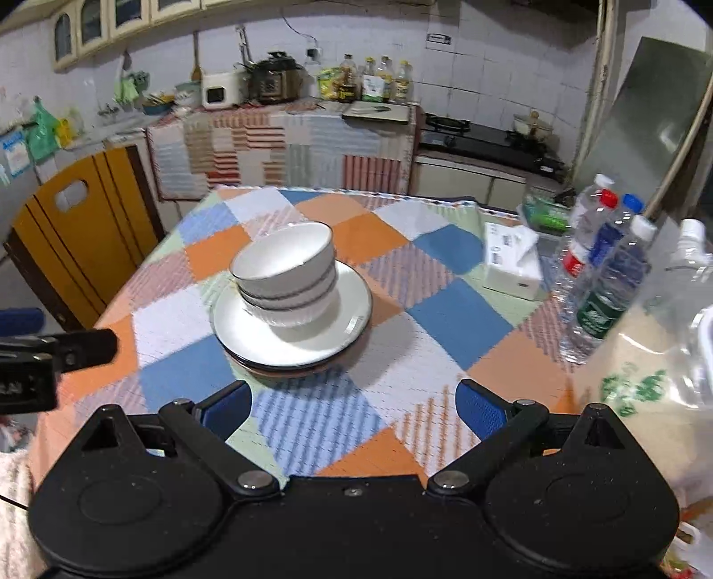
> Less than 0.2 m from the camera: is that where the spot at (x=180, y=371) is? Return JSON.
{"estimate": false}
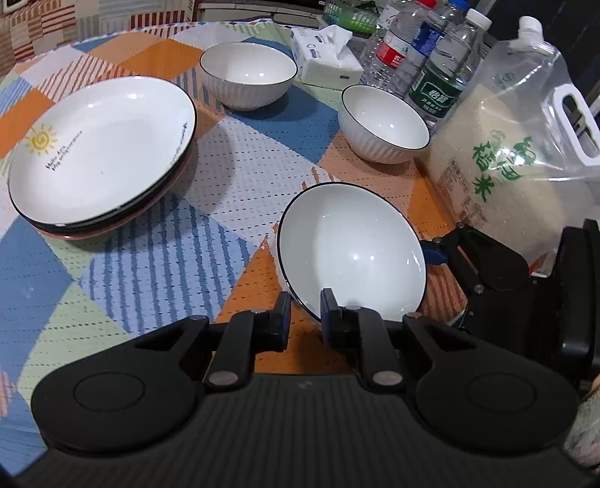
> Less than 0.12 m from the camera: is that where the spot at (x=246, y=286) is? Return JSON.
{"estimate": false}
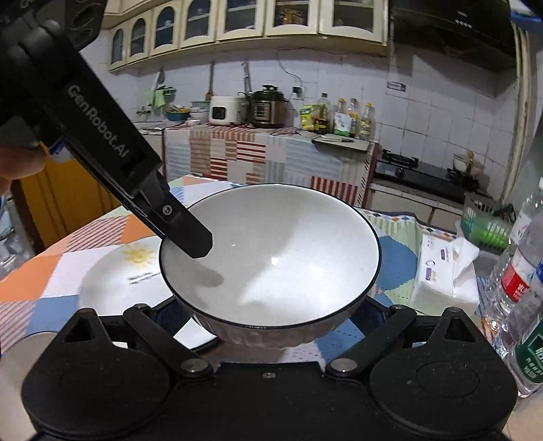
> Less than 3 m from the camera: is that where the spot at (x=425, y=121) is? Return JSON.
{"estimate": true}
